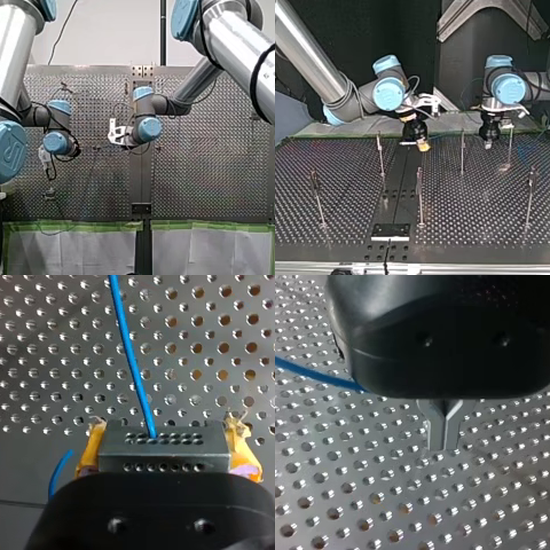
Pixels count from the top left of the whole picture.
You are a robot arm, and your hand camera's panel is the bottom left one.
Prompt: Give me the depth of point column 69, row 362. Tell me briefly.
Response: Estimated at 31.8 cm.

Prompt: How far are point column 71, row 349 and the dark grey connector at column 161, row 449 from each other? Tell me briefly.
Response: Roughly 22.7 cm.

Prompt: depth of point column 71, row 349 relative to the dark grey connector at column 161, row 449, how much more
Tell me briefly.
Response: By about 20.6 cm.

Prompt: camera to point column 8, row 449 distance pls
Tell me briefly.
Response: I'd estimate 34.6 cm.

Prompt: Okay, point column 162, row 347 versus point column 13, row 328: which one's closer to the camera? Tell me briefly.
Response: Point column 162, row 347.

